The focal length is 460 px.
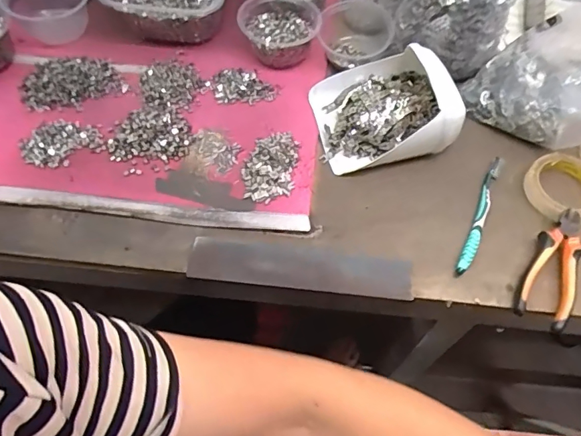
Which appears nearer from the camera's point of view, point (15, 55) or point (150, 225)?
point (150, 225)

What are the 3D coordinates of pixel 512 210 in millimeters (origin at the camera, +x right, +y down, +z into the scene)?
(281, -9, 561)

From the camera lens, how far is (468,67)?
2.057ft

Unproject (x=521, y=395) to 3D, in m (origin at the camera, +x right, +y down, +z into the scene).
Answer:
(0.505, 0.386, 0.990)

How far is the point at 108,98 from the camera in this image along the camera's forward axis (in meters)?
0.638

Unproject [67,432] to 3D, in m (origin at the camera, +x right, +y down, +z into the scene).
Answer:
(-0.105, 0.102, 0.237)

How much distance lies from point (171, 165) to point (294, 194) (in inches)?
6.20

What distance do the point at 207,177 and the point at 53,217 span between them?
17.8cm

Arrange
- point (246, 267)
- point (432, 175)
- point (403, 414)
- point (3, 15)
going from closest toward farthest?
1. point (403, 414)
2. point (246, 267)
3. point (432, 175)
4. point (3, 15)

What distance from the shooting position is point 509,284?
20.26 inches

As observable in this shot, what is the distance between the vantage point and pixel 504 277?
0.518m

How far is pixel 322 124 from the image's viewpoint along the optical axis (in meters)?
0.615

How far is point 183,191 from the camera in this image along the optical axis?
0.561m

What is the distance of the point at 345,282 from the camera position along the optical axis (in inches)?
20.27

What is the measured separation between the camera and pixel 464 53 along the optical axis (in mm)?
601

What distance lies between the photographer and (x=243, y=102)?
632mm

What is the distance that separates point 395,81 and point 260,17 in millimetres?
217

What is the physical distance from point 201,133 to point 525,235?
0.427 m

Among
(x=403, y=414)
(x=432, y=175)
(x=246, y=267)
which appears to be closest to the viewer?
(x=403, y=414)

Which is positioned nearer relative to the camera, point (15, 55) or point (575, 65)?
point (575, 65)

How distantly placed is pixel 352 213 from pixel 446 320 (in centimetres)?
17.6

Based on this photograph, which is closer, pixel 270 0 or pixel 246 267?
pixel 246 267

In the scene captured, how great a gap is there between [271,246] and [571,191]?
401 mm
